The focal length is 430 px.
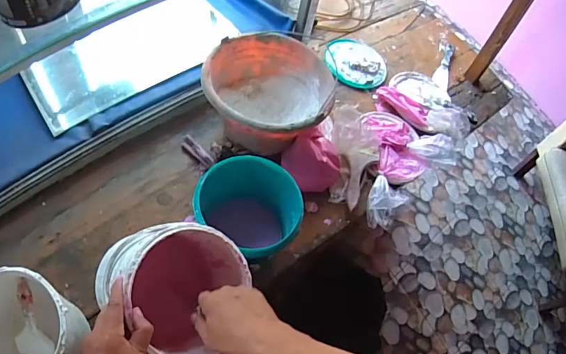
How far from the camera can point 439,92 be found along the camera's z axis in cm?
107.5

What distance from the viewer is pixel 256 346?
1.446 feet

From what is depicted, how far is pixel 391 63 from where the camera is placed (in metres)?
1.114

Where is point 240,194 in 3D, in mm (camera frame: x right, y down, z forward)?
(-73, 29, 732)

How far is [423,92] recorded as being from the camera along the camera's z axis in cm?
106.0

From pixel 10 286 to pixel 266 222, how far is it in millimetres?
480

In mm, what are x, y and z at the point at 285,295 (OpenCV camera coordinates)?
(14, 362, 1298)

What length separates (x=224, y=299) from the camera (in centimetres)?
48.6

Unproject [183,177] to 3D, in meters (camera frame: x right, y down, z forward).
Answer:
(-0.194, -0.001, 0.836)

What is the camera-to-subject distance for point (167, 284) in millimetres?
698

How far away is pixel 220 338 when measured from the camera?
46.8 centimetres

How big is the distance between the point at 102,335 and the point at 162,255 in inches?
10.96

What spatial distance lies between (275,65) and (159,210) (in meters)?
0.383

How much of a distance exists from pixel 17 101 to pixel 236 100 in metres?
0.479

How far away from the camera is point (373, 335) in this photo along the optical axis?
1219mm

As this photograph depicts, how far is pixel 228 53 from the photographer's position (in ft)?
2.751
